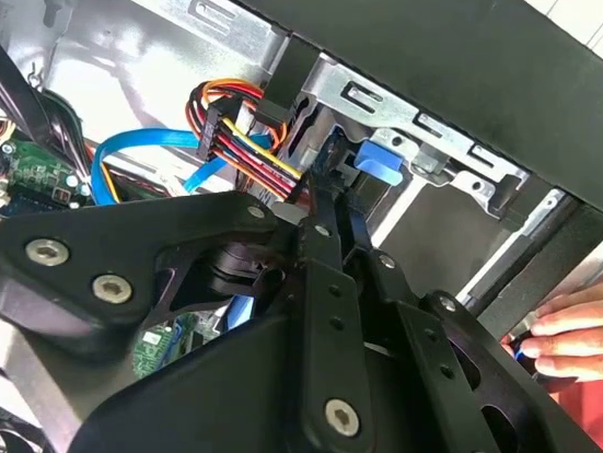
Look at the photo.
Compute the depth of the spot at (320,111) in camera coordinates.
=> About 0.178 m.
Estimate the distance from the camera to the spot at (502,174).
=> About 0.144 m.
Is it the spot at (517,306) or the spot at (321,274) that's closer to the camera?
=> The spot at (321,274).
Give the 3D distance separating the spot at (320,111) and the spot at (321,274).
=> About 0.101 m.
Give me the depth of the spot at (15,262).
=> About 0.064 m.
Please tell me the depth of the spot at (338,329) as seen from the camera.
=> About 0.082 m.
